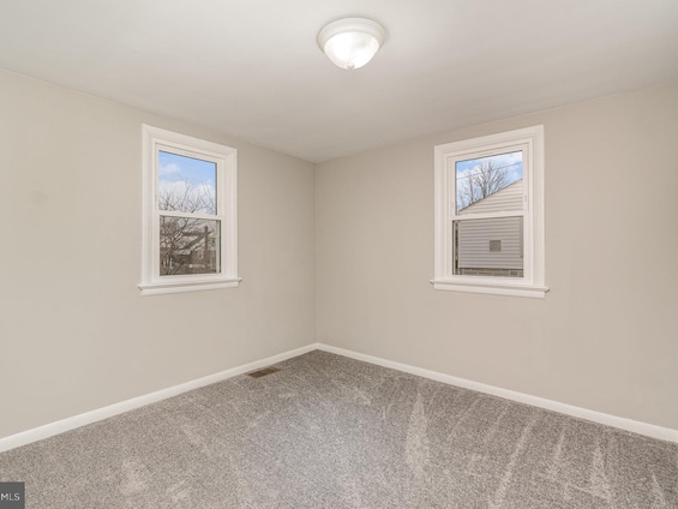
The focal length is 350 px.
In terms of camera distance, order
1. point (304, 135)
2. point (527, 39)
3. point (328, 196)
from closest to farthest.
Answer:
1. point (527, 39)
2. point (304, 135)
3. point (328, 196)

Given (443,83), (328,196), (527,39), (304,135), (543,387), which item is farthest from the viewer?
(328,196)

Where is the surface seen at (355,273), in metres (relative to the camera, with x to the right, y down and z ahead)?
(0.19, 0.22, 4.08)

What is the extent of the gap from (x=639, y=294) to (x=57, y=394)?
415 centimetres

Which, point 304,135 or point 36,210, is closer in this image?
point 36,210

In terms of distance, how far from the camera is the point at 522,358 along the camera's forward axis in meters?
2.97

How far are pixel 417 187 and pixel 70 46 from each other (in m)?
2.91

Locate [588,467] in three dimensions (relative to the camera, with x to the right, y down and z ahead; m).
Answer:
(1.46, 1.25, 2.09)

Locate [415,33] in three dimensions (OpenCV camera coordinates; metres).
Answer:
(0.41, -1.19, 1.88)

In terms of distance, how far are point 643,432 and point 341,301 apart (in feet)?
9.20

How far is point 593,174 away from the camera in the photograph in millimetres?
2670

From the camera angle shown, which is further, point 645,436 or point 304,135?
point 304,135

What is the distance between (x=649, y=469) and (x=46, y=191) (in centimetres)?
418

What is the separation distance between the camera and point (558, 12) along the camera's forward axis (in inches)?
68.4

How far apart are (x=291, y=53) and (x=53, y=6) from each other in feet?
3.83

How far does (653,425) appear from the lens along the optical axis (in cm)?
246

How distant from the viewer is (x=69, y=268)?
2.41 meters

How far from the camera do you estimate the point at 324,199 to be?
4.38m

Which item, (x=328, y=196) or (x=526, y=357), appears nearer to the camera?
(x=526, y=357)

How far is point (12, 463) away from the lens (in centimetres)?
199

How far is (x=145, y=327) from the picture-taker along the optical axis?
2.84 metres

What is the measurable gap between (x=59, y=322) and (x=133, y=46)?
1905 millimetres

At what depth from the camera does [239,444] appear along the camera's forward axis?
2.25 metres
